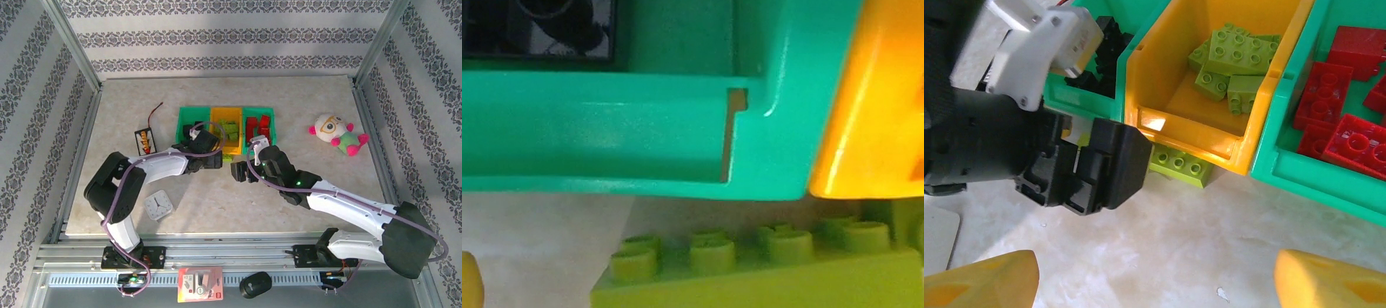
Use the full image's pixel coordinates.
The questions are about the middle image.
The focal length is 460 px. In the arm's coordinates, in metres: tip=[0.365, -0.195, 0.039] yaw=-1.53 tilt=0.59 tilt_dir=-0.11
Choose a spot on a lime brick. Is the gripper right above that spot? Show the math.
Lime brick: at (762, 307)
Where the gripper would land: (710, 279)
Error right in the image ≈ 0.009 m
Error up in the image ≈ -0.003 m
Image right, in the arm's axes = (cos(yaw), sin(yaw)) = (cos(-1.53), sin(-1.53)) = (0.041, -0.999)
Image up, in the arm's axes = (-sin(yaw), cos(yaw)) = (0.999, 0.041)
Move = error right × image right + error up × image up = 0.009 × (0.041, -0.999) + (-0.003) × (0.999, 0.041) = (-0.003, -0.009) m
New position = tip + move = (0.365, -0.195) + (-0.003, -0.009) = (0.362, -0.204) m
Length of the move = √((-0.003)² + (-0.009)²) = 0.009 m
Lined up (within 0.02 m)? 0.009 < 0.02, so yes
